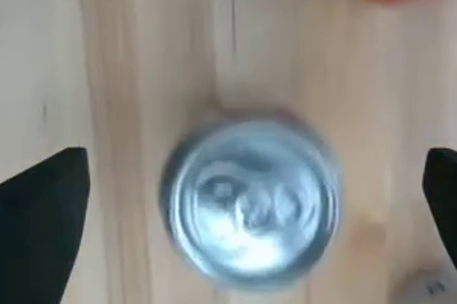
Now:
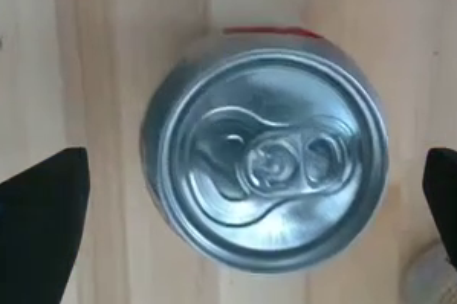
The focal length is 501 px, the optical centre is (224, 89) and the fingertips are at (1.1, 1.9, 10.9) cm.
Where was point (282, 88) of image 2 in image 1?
[262, 152]
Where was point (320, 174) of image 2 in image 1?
[290, 215]
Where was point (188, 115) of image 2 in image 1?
[195, 172]
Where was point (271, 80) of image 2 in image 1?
[254, 145]
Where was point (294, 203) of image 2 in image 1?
[272, 237]
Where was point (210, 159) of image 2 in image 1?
[211, 204]
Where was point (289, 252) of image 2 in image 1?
[271, 274]
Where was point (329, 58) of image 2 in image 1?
[295, 131]
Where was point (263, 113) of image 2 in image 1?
[249, 170]
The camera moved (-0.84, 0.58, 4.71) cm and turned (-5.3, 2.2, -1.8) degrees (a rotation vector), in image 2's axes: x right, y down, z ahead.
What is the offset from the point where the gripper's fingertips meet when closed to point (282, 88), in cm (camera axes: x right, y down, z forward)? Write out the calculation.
Match in image 1: (262, 152)
Lens distortion: small
With the camera's turn undone = (262, 152) rotated by (5.3, -2.2, 1.8) degrees = (241, 106)
Parallax in x = 241 − 282 = -41 px
Pixels from centre = 241 − 224 = 17 px
Depth = (focal length × move right − pixels from centre × move ahead) ÷ parallax = (501 × (-0.84) − 17 × 4.71) ÷ (-41) = (-420.84 − 80.07) ÷ (-41) = -500.91 ÷ (-41) = 12.2 cm
Right of the camera = (x − centre x) × depth ÷ focal length = (282 − 224) × 12.2 ÷ 501 = 1.4 cm
Down from the camera = (y − centre y) × depth ÷ focal length = (88 − 89) × 12.2 ÷ 501 = 0.0 cm
From the fingertips = (right, down, depth) − fingertips = (1.4, 0.0, 12.2) − (1.1, 1.9, 10.9) = (0.3, -1.9, 1.3) cm
Would closing now pinch that exact spot? no
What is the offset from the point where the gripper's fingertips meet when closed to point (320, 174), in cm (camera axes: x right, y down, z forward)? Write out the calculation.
Match in image 1: (290, 215)
Lens distortion: small
With the camera's turn undone = (290, 215) rotated by (5.3, -2.2, 1.8) degrees = (266, 168)
Parallax in x = 266 − 320 = -54 px
Pixels from centre = 266 − 224 = 42 px
Depth = (focal length × move right − pixels from centre × move ahead) ÷ parallax = (501 × (-0.84) − 42 × 4.71) ÷ (-54) = (-420.84 − 197.82) ÷ (-54) = -618.66 ÷ (-54) = 11.5 cm
Right of the camera = (x − centre x) × depth ÷ focal length = (320 − 224) × 11.5 ÷ 501 = 2.2 cm
Down from the camera = (y − centre y) × depth ÷ focal length = (174 − 89) × 11.5 ÷ 501 = 2.0 cm
From the fingertips = (right, down, depth) − fingertips = (2.2, 2.0, 11.5) − (1.1, 1.9, 10.9) = (1.1, 0.1, 0.6) cm
Would closing now pinch that exact spot? maybe
